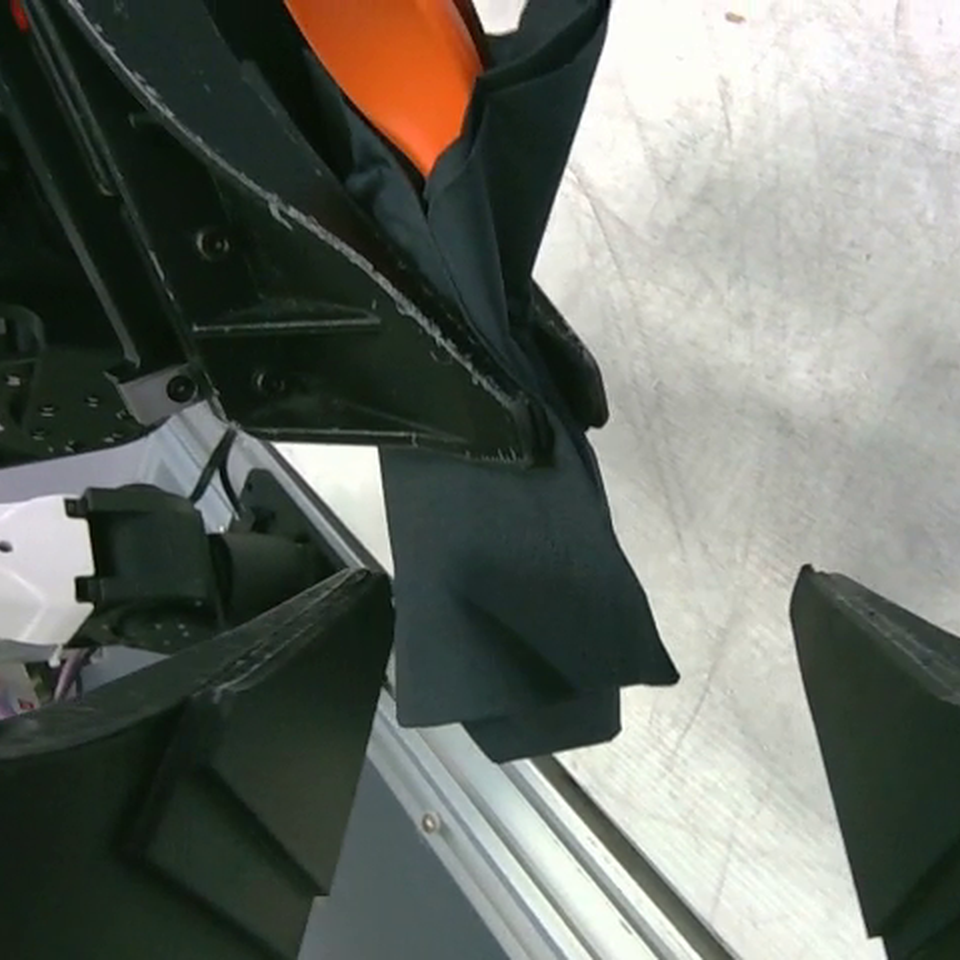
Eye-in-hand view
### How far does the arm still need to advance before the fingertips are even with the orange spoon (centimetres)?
3.0 cm

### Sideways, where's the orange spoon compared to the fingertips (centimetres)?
Left: 2.3 cm

